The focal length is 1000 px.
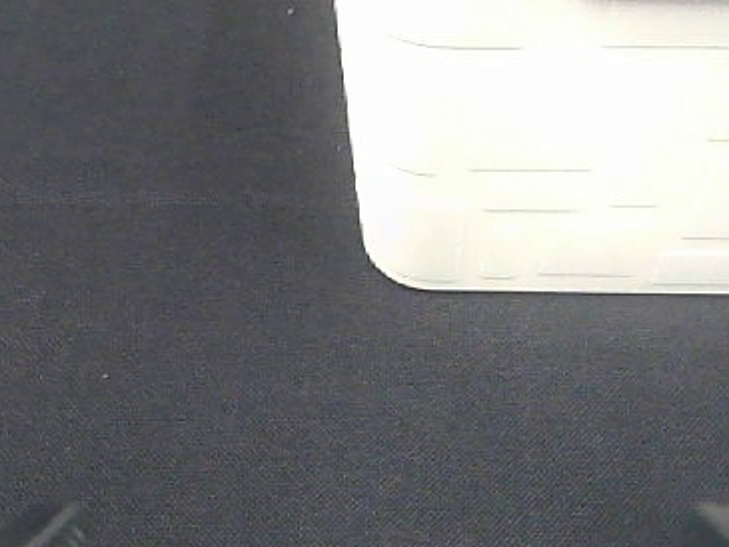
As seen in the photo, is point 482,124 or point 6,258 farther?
point 6,258

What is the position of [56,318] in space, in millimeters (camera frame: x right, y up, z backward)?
(-125, -18, -408)

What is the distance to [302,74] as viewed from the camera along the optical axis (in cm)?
50.4

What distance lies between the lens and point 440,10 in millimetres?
300

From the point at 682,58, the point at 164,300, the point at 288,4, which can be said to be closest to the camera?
the point at 682,58

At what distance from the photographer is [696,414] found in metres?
0.375

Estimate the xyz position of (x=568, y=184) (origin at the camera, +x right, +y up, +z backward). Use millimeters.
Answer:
(73, 32, -359)

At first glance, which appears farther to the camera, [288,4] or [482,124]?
[288,4]

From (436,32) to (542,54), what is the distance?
0.034 metres

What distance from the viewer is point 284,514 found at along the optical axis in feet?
1.154

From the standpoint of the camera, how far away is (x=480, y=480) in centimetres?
35.9

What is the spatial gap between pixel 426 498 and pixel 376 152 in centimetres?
12.5

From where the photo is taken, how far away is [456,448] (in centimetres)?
36.8

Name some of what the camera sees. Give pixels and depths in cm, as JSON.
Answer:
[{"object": "white bin", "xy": [642, 112], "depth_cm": 32.9}]

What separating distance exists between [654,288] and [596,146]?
0.092m

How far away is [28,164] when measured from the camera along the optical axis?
0.465 meters

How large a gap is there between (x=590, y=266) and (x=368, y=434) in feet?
0.367

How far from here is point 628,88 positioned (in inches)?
12.63
